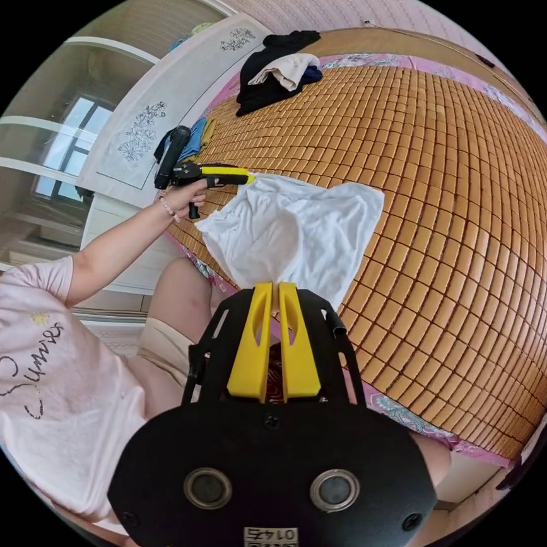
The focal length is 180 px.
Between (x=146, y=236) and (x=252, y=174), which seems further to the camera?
(x=252, y=174)

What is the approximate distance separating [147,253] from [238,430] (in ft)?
4.77

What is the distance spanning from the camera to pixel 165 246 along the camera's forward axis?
1234 mm

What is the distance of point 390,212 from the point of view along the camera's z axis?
0.706ft

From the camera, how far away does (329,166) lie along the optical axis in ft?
0.93

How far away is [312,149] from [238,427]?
41.5 cm

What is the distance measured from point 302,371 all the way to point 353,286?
195 millimetres

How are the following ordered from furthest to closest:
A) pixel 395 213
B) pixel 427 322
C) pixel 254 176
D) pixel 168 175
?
pixel 254 176, pixel 168 175, pixel 395 213, pixel 427 322

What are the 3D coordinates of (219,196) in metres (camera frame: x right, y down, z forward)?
(-0.145, -0.210, 0.446)

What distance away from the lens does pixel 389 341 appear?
187 mm

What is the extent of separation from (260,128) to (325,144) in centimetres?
24.6

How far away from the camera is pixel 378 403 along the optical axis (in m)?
0.18

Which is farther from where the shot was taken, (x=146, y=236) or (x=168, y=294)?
(x=168, y=294)

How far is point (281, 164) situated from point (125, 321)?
1.60 metres

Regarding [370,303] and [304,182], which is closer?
[370,303]

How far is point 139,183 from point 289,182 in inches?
38.56

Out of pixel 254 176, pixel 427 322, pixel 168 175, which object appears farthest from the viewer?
pixel 254 176

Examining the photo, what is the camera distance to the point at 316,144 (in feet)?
1.01

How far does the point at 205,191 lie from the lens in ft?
1.11

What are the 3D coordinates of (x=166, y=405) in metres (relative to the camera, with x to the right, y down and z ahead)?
(-0.167, 0.201, 0.196)

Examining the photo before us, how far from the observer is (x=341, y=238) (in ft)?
0.77

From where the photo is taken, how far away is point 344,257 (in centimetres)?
22.9

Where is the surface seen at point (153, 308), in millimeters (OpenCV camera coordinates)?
(-302, 85, 380)
